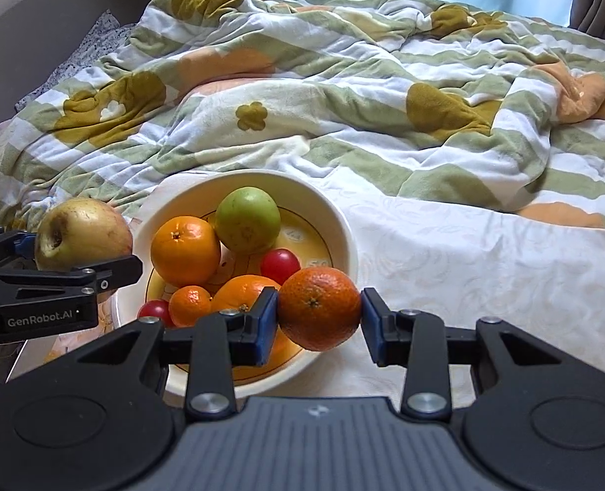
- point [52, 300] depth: 0.141 m
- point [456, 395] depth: 0.205 m
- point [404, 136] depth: 0.610 m
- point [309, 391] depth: 0.236 m
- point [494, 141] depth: 0.475 m
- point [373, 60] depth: 0.694 m
